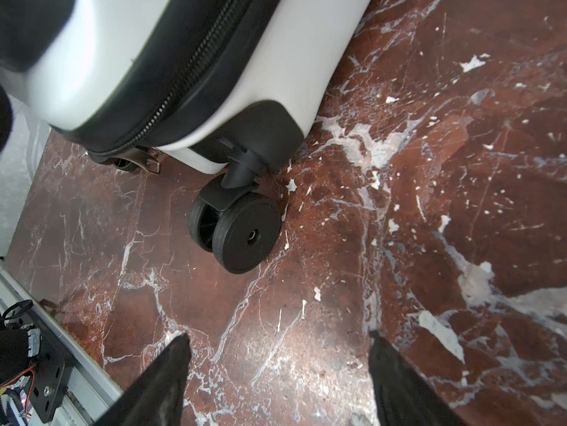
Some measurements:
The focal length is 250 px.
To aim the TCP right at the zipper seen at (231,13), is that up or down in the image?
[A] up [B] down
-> [A] up
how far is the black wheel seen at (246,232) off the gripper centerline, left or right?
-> 1.8 centimeters left.
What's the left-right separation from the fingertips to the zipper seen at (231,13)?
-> 1.6 centimeters left.
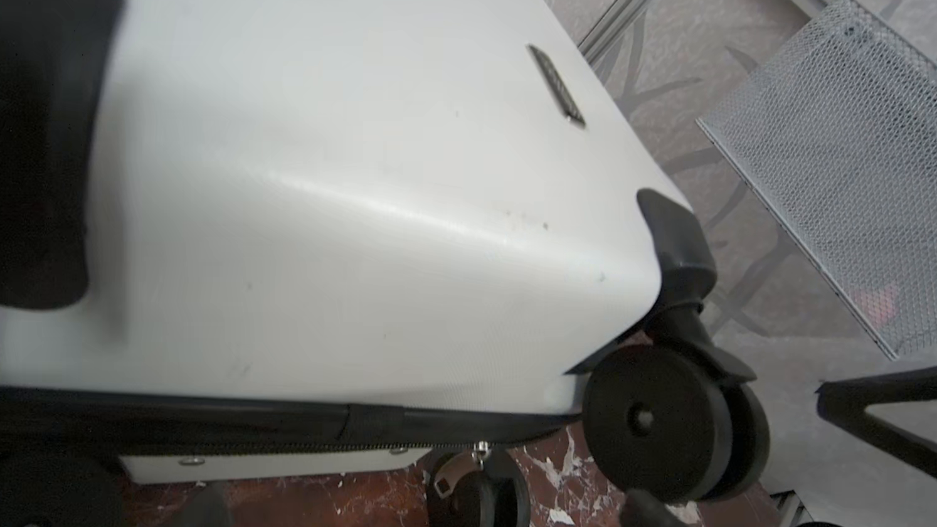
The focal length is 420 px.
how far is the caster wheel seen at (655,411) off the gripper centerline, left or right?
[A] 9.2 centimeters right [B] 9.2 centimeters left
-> [A] 9.2 centimeters right
